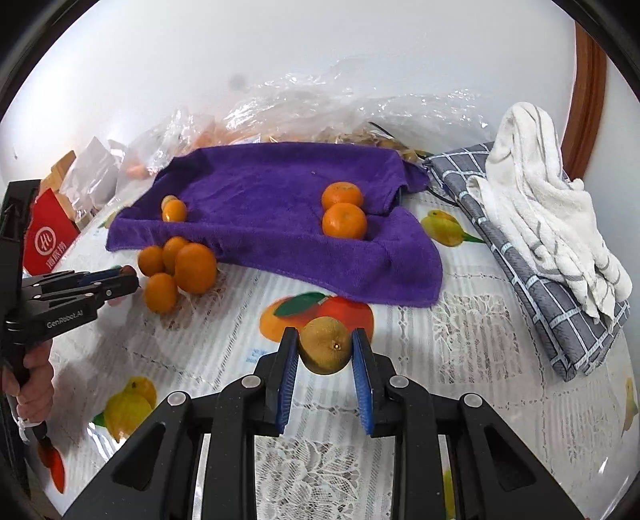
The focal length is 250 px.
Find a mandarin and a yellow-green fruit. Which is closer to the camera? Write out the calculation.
Mandarin: at (343, 221), depth ≈ 20.5 cm
Yellow-green fruit: at (325, 340), depth ≈ 10.6 cm
Comparison: 10.6 < 20.5
Closer: yellow-green fruit
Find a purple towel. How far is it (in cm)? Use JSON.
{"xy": [252, 199], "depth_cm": 28.3}
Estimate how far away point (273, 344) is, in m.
0.17
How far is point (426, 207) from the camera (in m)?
0.27
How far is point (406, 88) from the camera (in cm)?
31.0
